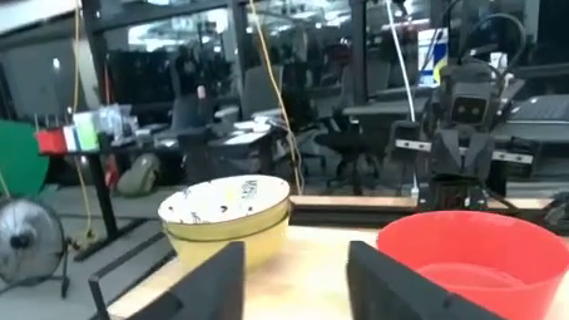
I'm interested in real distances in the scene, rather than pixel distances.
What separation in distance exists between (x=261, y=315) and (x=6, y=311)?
3030mm

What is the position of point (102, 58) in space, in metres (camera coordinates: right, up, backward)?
(-2.006, 1.111, -4.417)

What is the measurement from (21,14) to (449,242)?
220.71 inches

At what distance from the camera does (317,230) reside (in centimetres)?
44.8

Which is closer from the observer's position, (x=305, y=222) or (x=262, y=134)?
(x=305, y=222)

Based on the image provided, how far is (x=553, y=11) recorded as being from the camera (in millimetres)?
2749

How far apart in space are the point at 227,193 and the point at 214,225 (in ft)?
0.349

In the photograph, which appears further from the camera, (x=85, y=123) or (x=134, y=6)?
(x=134, y=6)

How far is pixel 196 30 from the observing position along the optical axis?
161.28 inches

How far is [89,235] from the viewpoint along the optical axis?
3678 mm

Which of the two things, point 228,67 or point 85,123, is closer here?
point 85,123

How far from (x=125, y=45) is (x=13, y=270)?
8.313 feet

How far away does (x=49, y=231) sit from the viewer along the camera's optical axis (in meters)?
2.845

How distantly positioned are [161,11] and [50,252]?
2593mm

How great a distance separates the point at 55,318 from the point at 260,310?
266.8cm

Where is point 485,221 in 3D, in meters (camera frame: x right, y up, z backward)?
(0.157, -0.049, -0.323)

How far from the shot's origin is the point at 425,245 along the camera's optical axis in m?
0.331

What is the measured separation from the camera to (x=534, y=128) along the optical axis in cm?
114.6

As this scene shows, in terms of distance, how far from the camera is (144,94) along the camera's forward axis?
4.325 metres

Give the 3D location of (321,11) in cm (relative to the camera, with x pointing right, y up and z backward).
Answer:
(31.0, 126.5, -360.7)

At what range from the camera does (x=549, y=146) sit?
104.7 cm

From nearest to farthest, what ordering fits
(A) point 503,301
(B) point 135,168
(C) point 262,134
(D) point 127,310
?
(A) point 503,301 → (D) point 127,310 → (C) point 262,134 → (B) point 135,168

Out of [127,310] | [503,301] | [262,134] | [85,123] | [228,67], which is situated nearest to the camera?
[503,301]
